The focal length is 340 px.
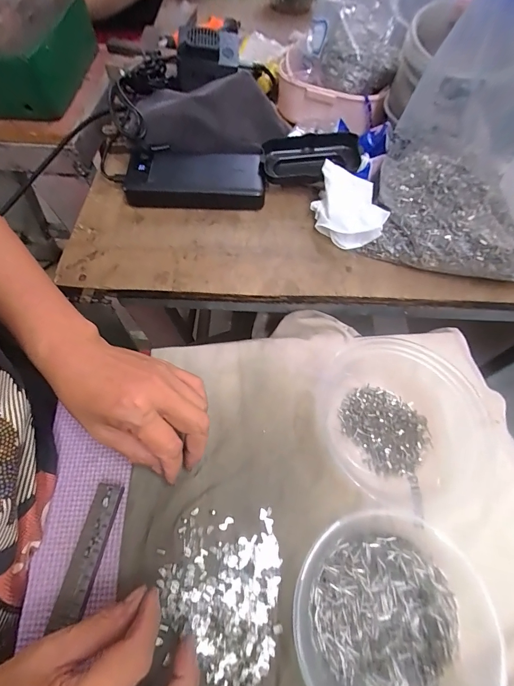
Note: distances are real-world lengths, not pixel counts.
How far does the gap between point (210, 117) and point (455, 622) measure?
1.681 ft

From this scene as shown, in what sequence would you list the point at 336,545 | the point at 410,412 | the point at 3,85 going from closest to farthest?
the point at 336,545, the point at 410,412, the point at 3,85

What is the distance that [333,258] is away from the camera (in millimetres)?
364

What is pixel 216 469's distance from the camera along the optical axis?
280 millimetres

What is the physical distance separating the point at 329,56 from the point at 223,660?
60.1 cm

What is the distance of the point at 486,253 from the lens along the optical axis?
1.032 ft

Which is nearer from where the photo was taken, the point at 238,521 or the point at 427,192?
the point at 238,521

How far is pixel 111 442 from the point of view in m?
0.244

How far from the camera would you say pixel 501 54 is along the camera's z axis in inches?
11.19

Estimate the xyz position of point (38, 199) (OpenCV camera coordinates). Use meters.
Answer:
(-0.384, -0.253, 0.599)

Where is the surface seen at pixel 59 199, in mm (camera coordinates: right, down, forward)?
(-349, -254, 600)

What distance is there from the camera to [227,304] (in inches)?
15.50

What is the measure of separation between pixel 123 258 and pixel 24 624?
0.996 feet

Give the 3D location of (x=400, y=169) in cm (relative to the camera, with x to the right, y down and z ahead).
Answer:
(14.9, -17.9, 35.1)

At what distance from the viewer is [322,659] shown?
215 millimetres

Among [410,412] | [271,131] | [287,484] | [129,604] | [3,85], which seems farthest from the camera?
[3,85]

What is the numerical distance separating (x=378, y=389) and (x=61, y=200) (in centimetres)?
61.6

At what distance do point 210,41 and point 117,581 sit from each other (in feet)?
1.882

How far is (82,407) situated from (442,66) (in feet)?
1.319

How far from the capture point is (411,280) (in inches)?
13.78

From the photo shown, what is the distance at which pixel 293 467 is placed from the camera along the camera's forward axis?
284 mm

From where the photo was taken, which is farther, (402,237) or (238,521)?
(402,237)

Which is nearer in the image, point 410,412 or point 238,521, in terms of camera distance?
point 238,521
